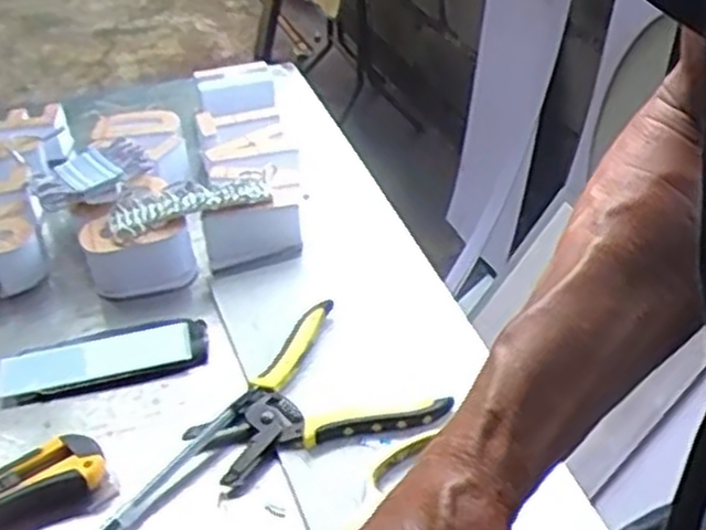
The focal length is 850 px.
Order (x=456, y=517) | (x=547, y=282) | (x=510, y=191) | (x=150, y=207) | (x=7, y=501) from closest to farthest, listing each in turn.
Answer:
(x=456, y=517) → (x=547, y=282) → (x=7, y=501) → (x=150, y=207) → (x=510, y=191)

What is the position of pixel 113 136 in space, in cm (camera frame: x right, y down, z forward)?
(-22.9, -12.3, 81.8)

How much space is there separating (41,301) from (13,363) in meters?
0.09

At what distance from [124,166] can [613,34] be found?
1.01 metres

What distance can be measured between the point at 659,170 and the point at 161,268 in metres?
0.44

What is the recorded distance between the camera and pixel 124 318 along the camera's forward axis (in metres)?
0.67

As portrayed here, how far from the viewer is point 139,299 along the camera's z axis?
0.69m

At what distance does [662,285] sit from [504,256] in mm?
1481

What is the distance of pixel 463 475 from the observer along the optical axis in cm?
28.0

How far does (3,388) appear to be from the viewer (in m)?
0.62

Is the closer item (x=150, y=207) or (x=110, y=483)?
(x=110, y=483)

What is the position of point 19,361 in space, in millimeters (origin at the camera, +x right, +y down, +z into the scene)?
(-246, 71, 632)

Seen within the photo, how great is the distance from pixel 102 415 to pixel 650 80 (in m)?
1.19

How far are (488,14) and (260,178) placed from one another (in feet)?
4.80

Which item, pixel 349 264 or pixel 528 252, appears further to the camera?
pixel 528 252

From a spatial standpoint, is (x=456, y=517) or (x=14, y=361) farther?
(x=14, y=361)

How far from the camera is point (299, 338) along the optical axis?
24.48 inches

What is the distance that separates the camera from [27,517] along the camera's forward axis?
0.53 m

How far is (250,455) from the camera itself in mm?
541

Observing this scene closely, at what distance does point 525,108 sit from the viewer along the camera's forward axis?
79.27 inches

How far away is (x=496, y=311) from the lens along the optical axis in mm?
1639

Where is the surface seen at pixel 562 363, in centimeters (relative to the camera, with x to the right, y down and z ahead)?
(7.9, 3.8, 31.9)

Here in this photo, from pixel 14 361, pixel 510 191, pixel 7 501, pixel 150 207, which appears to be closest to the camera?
pixel 7 501
